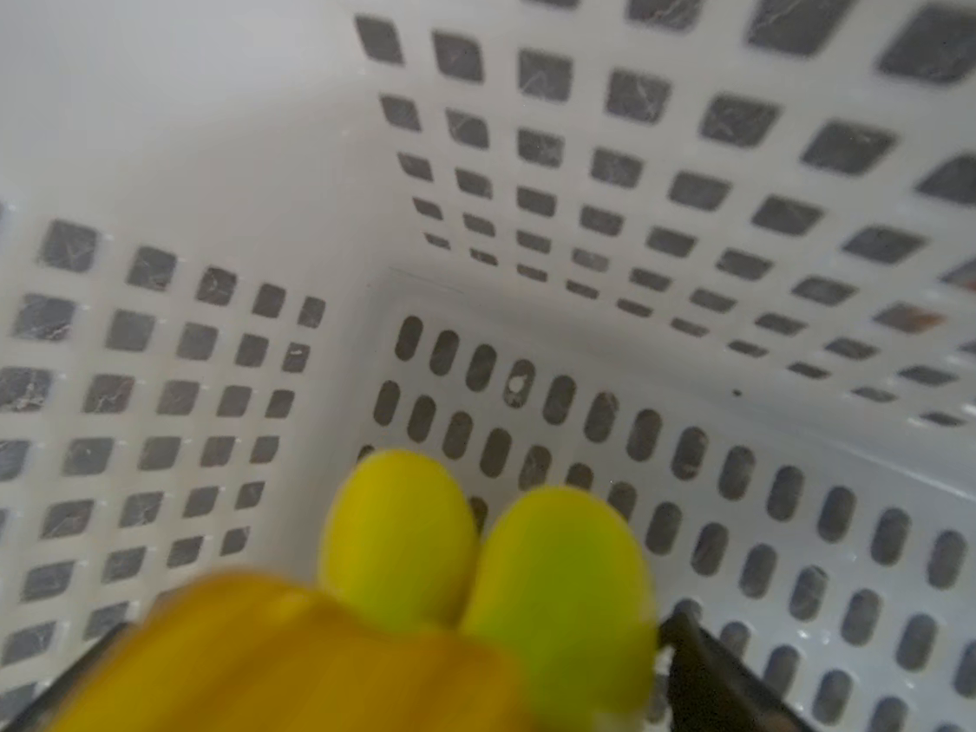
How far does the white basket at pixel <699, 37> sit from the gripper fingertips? About 3.5 in
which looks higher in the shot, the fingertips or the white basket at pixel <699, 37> The white basket at pixel <699, 37>
